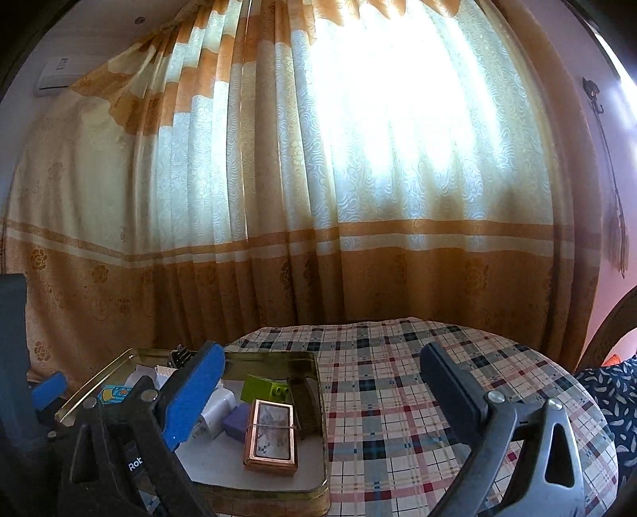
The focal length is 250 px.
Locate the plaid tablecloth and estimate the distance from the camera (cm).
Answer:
[398,398], 25.1 cm

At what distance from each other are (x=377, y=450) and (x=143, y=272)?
3.999 feet

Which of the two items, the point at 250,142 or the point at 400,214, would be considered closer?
the point at 400,214

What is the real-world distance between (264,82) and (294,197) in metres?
0.391

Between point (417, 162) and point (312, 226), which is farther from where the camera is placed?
point (312, 226)

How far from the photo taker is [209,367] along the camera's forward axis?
0.091 metres

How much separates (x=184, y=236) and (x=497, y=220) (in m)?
1.075

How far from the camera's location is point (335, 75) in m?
0.497

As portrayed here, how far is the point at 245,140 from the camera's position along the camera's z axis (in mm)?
668

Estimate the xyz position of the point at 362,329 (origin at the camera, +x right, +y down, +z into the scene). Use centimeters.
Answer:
(7.4, 9.9, 43.0)

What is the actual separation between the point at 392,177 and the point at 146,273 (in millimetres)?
1141

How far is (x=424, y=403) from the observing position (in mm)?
231

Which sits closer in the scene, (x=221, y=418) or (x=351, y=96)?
(x=221, y=418)

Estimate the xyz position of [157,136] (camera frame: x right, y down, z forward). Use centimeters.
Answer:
(-87.9, -73.9, 93.7)

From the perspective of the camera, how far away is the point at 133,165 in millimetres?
878

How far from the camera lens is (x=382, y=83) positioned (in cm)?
46.0

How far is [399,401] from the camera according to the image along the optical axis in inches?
9.62

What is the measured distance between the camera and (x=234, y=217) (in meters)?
0.703
